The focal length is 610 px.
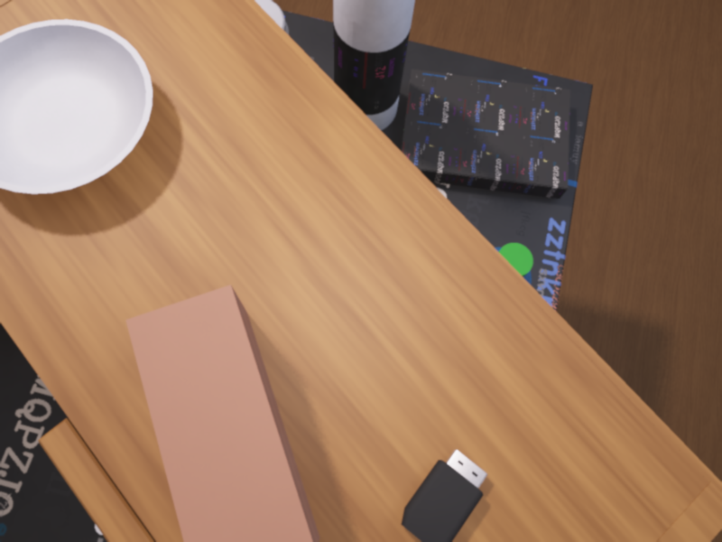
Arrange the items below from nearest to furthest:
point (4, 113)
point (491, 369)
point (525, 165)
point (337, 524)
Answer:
point (337, 524)
point (491, 369)
point (4, 113)
point (525, 165)

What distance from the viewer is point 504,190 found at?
705 mm

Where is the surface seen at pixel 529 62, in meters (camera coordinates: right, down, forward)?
(0.411, -0.508, 1.486)

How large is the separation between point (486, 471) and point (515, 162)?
49.6 centimetres

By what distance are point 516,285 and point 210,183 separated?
15.3 centimetres

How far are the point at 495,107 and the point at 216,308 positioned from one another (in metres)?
0.566

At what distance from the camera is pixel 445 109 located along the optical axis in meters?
0.709

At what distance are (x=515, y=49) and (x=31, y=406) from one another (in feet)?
4.338

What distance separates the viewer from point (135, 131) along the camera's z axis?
0.283m

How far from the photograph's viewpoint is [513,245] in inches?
20.42

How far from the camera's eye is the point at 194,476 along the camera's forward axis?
211mm

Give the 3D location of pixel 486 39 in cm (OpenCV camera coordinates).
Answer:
(31.1, -57.1, 150.2)

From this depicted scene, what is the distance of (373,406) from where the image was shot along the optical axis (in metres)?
0.264

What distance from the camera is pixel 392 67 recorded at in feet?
2.021

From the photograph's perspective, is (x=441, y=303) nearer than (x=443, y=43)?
Yes

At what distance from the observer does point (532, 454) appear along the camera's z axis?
0.855 feet

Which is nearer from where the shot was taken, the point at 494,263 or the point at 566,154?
the point at 494,263
